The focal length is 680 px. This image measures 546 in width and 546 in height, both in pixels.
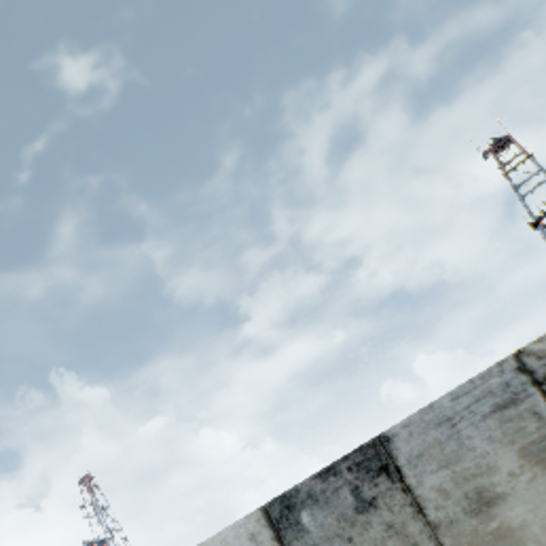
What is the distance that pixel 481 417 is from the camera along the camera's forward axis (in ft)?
16.7

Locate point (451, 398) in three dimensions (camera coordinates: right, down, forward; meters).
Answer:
(1.33, 1.00, 5.22)

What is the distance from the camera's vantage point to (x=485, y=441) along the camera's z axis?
5033mm

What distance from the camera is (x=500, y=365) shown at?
5.10 meters

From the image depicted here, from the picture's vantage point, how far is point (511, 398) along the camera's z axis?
197 inches

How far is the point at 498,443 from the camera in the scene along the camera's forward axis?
4989 millimetres

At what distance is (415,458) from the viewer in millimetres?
5248

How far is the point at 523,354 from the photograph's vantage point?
16.5ft

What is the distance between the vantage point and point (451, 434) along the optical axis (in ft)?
16.9

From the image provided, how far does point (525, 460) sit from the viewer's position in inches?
192

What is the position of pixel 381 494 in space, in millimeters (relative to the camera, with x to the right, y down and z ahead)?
(854, 1796, 5316)

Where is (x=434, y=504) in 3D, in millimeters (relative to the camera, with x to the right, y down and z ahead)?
(1215, 1797, 5103)
